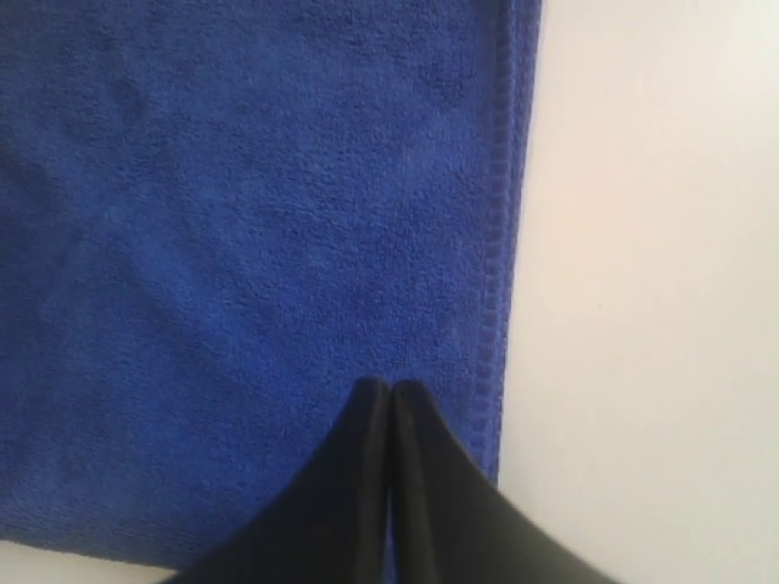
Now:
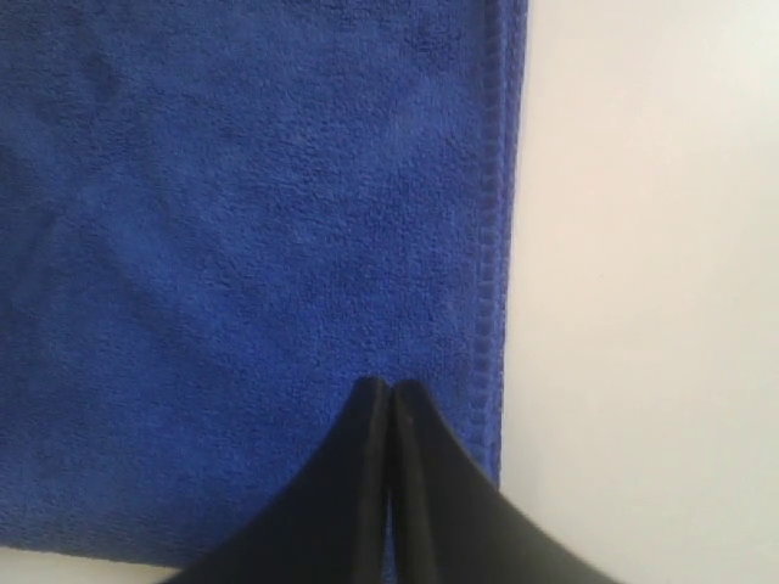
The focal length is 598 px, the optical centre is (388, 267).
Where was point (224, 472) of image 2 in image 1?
[236, 482]
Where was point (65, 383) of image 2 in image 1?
[88, 393]
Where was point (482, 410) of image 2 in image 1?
[482, 433]
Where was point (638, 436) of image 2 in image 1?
[630, 462]
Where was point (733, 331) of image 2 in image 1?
[723, 366]
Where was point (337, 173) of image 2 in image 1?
[351, 201]
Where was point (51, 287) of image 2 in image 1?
[77, 301]
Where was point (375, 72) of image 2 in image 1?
[390, 106]
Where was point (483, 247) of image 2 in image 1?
[488, 277]
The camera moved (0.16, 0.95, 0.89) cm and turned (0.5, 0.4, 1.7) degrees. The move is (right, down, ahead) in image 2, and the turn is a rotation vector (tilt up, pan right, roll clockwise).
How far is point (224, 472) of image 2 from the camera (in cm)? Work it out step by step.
In image 1: (236, 482)
Lens distortion: small
Without the rotation = (236, 482) rotated by (-0.5, -0.4, -1.7) degrees = (238, 493)
Disparity in y = 493 - 472 = 21 px
Pixels from centre = 493 - 267 = 226 px
Depth = (focal length × move down - pixels from centre × move ahead) / disparity = (598 × 0.95 - 226 × 0.89) / 21 = (568.1 - 201.14) / 21 = 366.96 / 21 = 17.5 cm
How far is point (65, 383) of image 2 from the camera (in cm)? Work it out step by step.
In image 1: (88, 393)
Lens distortion: small
Without the rotation = (88, 393) rotated by (-0.5, -0.4, -1.7) degrees = (86, 408)
Disparity in y = 408 - 383 = 25 px
Pixels from centre = 408 - 267 = 141 px
Depth = (focal length × move down - pixels from centre × move ahead) / disparity = (598 × 0.95 - 141 × 0.89) / 25 = (568.1 - 125.49) / 25 = 442.61 / 25 = 17.7 cm
